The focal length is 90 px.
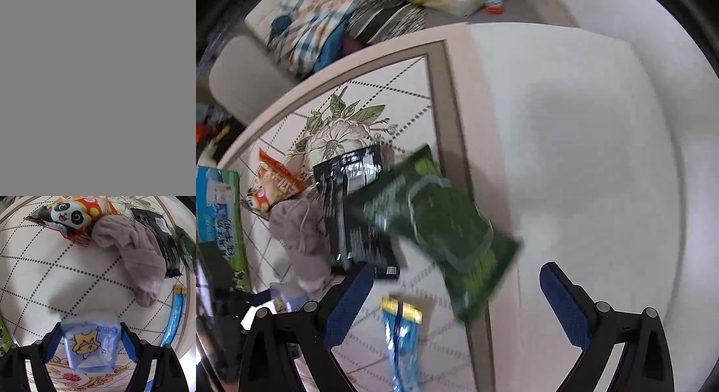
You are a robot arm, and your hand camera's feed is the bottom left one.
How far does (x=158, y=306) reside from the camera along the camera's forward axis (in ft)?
0.367

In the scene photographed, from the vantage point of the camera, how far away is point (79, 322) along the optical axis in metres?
0.086

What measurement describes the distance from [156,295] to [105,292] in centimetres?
7.2

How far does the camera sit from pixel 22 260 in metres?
0.079

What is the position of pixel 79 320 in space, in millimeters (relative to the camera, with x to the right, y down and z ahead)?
(-19, 27, 89)

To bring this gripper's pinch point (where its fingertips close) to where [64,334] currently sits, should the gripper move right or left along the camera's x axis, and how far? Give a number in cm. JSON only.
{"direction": "left", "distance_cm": 2.2}

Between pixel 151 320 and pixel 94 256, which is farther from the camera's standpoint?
pixel 151 320

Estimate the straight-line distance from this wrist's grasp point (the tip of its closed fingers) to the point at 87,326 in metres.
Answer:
0.044

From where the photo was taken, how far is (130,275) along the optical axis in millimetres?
99

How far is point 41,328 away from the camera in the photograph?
9.7cm

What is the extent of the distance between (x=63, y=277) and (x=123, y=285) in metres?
0.066

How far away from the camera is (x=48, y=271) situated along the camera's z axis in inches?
3.43

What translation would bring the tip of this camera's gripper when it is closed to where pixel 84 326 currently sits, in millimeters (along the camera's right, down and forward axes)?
(-2, -10, -44)

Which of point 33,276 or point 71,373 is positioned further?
point 71,373

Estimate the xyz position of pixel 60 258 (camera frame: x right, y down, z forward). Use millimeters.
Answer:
(-38, -38, 87)

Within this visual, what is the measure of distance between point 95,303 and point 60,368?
144mm

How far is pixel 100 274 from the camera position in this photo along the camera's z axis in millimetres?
95

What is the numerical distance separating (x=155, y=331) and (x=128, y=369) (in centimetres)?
9.8

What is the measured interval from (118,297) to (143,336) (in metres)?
0.078

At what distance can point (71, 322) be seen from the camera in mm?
87

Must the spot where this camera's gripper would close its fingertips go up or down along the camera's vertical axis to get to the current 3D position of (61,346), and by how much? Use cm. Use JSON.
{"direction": "down", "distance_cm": 3.5}

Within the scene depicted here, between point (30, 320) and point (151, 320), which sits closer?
point (30, 320)

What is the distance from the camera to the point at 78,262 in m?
0.090

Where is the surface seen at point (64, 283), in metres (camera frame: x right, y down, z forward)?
(-0.035, -0.011, 0.092)

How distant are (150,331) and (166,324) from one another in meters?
0.037
